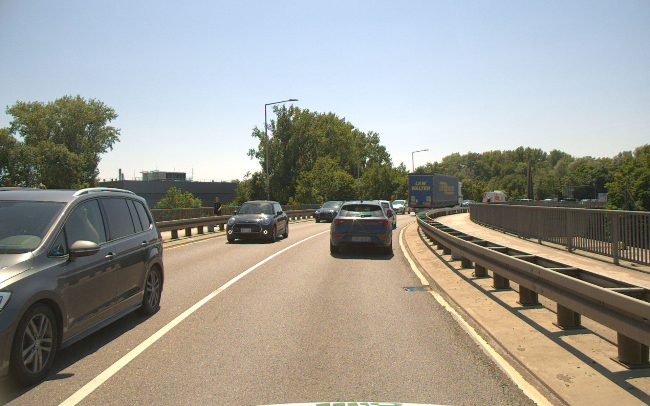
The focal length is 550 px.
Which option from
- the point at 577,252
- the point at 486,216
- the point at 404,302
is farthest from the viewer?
the point at 486,216

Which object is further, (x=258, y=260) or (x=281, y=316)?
(x=258, y=260)

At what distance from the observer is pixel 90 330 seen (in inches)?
212

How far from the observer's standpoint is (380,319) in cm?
711

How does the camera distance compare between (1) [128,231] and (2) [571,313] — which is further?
(1) [128,231]

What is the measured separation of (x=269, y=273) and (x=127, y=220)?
4894 mm

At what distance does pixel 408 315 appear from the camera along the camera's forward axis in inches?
283

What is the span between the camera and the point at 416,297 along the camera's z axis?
8.50 metres

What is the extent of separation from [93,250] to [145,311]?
2.18 metres

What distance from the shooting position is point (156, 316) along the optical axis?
285 inches

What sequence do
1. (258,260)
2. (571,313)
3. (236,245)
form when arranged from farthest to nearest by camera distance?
(236,245), (258,260), (571,313)

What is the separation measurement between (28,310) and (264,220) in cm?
1506

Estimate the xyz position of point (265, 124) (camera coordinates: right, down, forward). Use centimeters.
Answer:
(-498, -554, 4211)

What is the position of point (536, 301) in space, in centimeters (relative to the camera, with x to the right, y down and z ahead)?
(270, 127, 718)

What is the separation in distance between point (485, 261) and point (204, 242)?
12905 mm

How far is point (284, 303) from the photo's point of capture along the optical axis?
808cm

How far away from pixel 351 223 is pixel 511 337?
866cm

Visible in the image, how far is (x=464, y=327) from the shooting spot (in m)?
6.41

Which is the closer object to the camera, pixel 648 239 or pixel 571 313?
pixel 571 313

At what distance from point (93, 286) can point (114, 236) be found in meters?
1.01

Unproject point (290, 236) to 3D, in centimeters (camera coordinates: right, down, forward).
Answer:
(-161, 143, 2239)

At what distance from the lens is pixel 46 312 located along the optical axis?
4.67 meters

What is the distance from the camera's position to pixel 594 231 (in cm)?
1156
